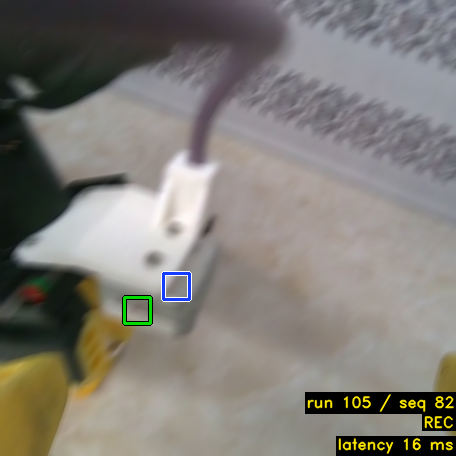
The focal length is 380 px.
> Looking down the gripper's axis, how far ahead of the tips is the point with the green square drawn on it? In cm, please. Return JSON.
{"result_cm": 5.4}
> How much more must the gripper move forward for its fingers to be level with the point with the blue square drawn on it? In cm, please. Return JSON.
{"result_cm": 5.3}
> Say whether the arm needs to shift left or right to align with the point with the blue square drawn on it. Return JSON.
{"result": "left"}
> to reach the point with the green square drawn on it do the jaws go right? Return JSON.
{"result": false}
